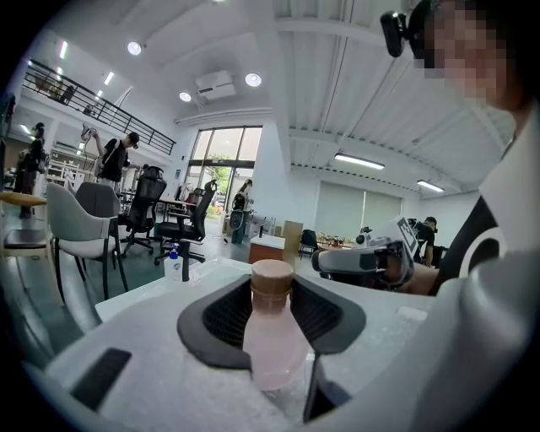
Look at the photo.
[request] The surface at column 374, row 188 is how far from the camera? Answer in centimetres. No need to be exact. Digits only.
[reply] 379
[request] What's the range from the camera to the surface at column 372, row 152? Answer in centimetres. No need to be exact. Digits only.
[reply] 210
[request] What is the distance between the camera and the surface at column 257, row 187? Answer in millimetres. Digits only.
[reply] 4491
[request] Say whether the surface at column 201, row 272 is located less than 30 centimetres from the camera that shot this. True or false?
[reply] false
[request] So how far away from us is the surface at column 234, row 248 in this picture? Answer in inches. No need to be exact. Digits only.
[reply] 104
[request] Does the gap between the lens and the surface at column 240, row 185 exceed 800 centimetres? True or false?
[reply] false
